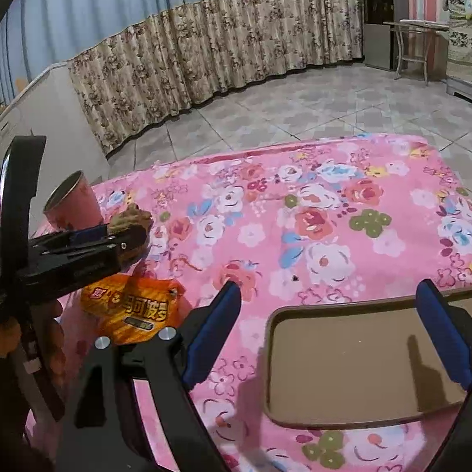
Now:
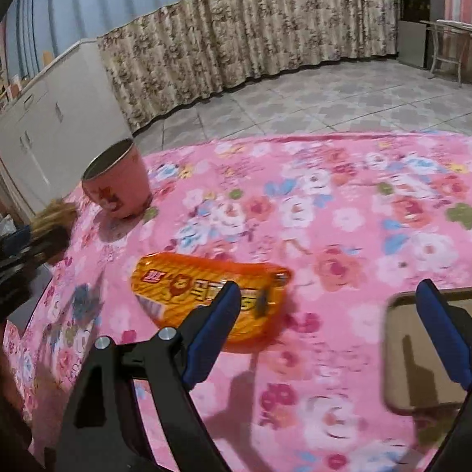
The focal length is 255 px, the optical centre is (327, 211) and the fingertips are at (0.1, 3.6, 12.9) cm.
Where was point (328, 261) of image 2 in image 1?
[226, 276]
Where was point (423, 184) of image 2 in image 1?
[331, 193]
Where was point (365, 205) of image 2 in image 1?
[270, 219]
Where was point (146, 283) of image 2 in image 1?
[91, 299]
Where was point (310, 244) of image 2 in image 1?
[214, 261]
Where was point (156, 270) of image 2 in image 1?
[99, 288]
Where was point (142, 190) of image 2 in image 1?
[93, 216]
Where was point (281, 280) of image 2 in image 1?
[174, 294]
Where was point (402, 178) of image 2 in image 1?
[311, 188]
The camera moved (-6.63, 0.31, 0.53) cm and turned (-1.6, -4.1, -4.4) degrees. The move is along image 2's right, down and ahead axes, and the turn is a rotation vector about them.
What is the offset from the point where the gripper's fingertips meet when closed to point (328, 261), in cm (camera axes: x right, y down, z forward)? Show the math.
In image 1: (226, 276)
Lens distortion: too large to triangulate
Depth by eye ≈ 17.8 cm
Right of the camera = (x − centre x) × depth ÷ focal length = (328 − 327) × 17.8 ÷ 255 = 0.1 cm
Down from the camera = (y − centre y) × depth ÷ focal length = (261 − 211) × 17.8 ÷ 255 = 3.5 cm
From the fingertips = (right, down, depth) − fingertips = (0.1, 3.5, 17.8) − (0.1, 3.6, 12.9) = (0.0, -0.1, 4.9) cm
Would closing now pinch that exact spot? no
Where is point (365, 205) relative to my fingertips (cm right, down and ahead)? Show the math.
In image 1: (270, 219)
Lens distortion: small
Without the rotation = (270, 219) rotated by (1.6, 4.1, 4.4) degrees = (289, 208)
Parallax in x = 289 − 365 = -76 px
Pixels from centre = 289 − 327 = -38 px
Depth = (focal length × move right − pixels from centre × move ahead) ÷ parallax = (255 × (-6.63) − (-38) × 0.53) ÷ (-76) = (-1690.65 − (-20.14)) ÷ (-76) = -1670.51 ÷ (-76) = 22.0 cm
Right of the camera = (x − centre x) × depth ÷ focal length = (365 − 327) × 22.0 ÷ 255 = 3.3 cm
Down from the camera = (y − centre y) × depth ÷ focal length = (205 − 211) × 22.0 ÷ 255 = -0.5 cm
From the fingertips = (right, down, depth) − fingertips = (3.3, -0.5, 22.0) − (0.1, 3.6, 12.9) = (3.2, -4.1, 9.1) cm
Would closing now pinch that exact spot? no
